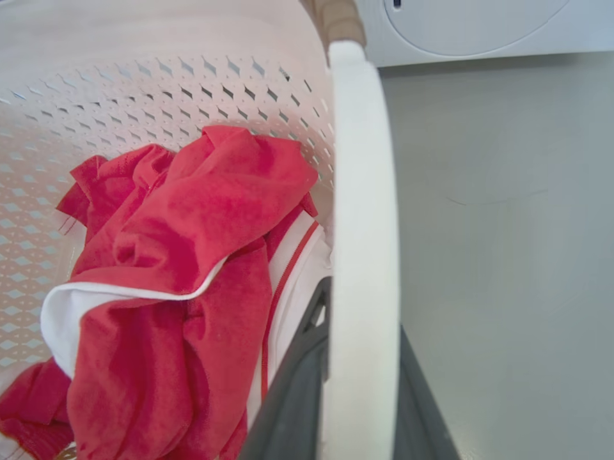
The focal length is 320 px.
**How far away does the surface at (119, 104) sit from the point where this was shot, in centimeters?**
It's roughly 19.5 cm from the lens.

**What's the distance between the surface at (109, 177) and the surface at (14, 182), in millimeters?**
Straight line: 67 mm.

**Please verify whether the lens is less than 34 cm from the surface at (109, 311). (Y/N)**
Y.

